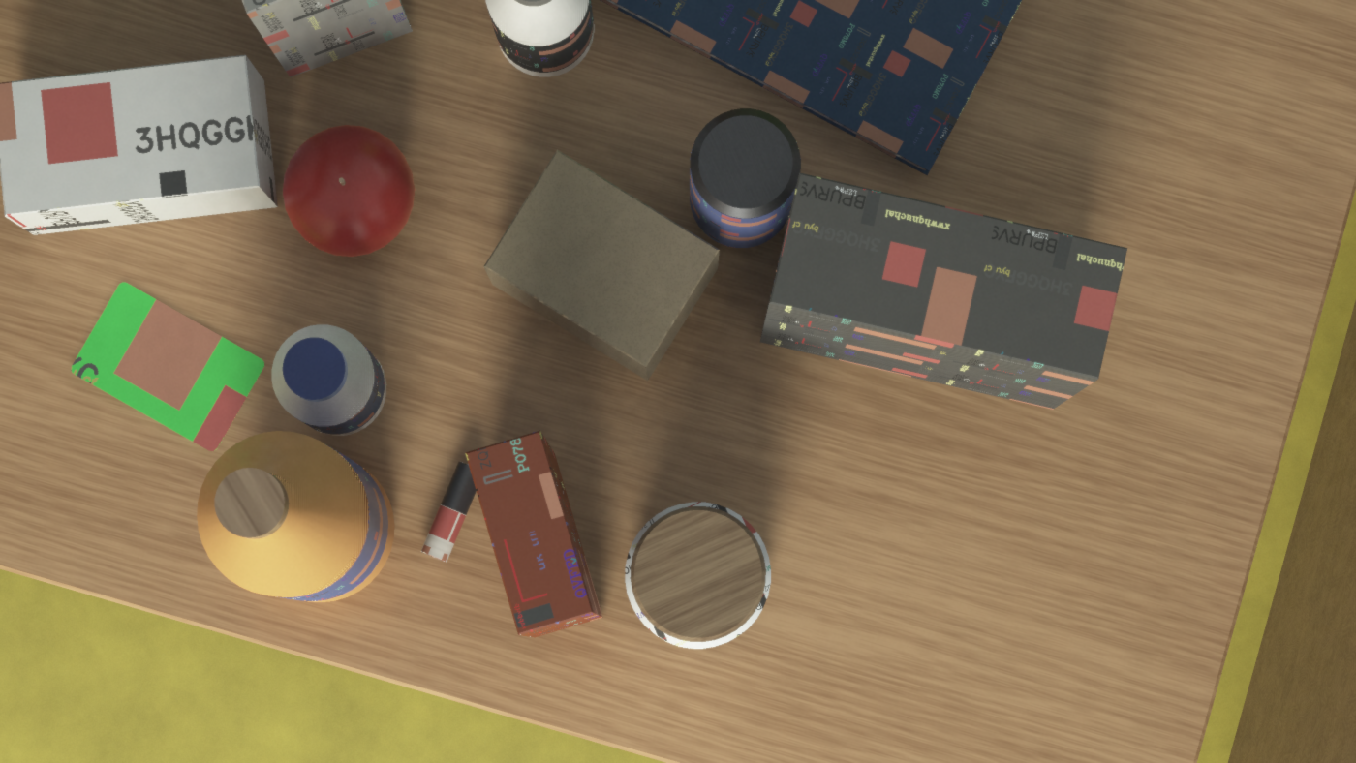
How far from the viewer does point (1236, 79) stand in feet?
6.085

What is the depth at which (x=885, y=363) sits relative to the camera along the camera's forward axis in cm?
180.2

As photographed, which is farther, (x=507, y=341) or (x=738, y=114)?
(x=507, y=341)

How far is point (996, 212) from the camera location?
185.0 cm

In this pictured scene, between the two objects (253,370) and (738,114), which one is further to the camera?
(253,370)

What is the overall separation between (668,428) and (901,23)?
0.783ft

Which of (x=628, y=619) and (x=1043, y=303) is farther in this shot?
(x=628, y=619)

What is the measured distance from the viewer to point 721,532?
170.9 cm

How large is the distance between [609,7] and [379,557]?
1.019 ft

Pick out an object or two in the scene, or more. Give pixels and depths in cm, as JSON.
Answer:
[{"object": "card", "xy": [168, 366], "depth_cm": 184.3}, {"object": "box", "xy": [534, 534], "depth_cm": 164.8}]

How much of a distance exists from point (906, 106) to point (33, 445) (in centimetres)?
47.9

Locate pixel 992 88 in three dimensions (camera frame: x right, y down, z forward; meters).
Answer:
(0.162, -0.151, 1.855)

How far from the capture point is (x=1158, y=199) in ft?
6.070

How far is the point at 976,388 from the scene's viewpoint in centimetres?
182.4

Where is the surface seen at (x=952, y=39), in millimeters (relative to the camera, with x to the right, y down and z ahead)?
(140, -175, 1838)

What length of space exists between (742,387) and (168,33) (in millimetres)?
348

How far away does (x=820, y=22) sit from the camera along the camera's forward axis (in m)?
1.839

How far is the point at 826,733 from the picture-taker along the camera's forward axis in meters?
1.829
